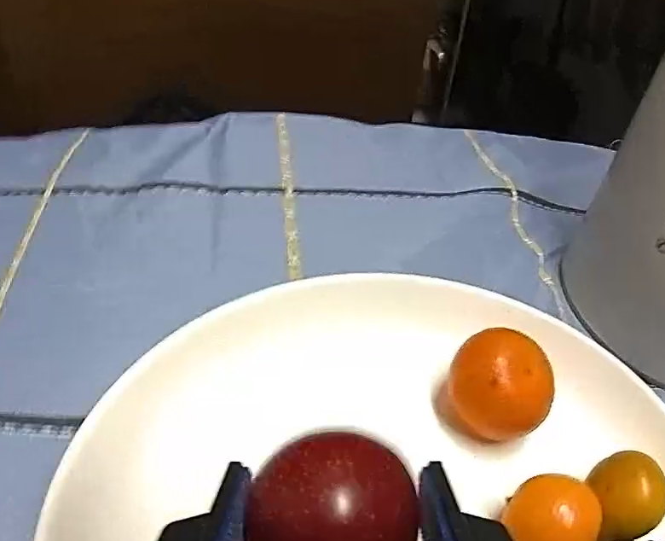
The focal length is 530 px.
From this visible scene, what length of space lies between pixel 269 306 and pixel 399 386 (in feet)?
0.210

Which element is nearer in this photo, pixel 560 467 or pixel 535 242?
pixel 560 467

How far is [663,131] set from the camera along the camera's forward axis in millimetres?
222

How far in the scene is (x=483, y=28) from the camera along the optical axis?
2.851ft

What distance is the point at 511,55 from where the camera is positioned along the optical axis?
35.59 inches

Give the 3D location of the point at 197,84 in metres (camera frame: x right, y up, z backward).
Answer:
(-0.239, 0.338, -0.882)

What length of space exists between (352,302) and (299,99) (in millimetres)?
791

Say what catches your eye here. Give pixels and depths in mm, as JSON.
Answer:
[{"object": "dark red fruit", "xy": [333, 521], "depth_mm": 90}]

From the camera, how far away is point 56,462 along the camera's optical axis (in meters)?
0.176

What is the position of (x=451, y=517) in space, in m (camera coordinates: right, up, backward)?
(0.023, -0.047, -0.091)

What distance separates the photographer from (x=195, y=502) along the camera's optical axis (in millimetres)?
165

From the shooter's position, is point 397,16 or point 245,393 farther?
point 397,16

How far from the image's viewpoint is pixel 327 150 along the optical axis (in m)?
0.380

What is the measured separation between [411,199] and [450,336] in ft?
0.465

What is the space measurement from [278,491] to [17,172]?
32.8cm

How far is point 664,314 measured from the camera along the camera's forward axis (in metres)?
0.240

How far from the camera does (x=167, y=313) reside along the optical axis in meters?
0.244

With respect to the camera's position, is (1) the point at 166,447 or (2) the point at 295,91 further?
(2) the point at 295,91
